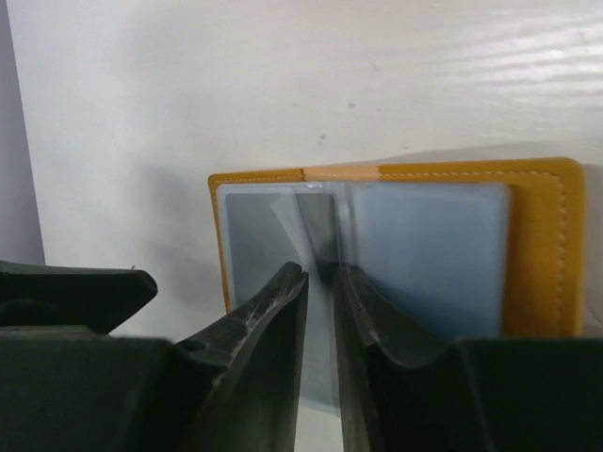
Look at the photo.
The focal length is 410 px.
(1) Distance of the point at x=500, y=350 from the lens? Roughly is fine.
Solution: About 3 centimeters from the camera.
(2) What is the depth value of the point at x=475, y=192? Roughly is fine.
Solution: It's 10 centimeters away.
(3) What's the depth of the point at x=89, y=92 in this frame? Roughly is fine.
Solution: The depth is 32 centimeters.
(4) what depth is the point at x=363, y=231 at
Roughly is fine.
Solution: It's roughly 13 centimeters from the lens.
(5) From the camera's point of view, which is nearer: the point at x=216, y=141 or the point at x=526, y=235?
Solution: The point at x=526, y=235.
(6) Find the depth of the point at x=270, y=411. Roughly is fine.
Solution: Around 9 centimeters.
(7) The point at x=500, y=350 from the point at x=475, y=192, distance? Roughly is fine.
Solution: ~8 centimeters
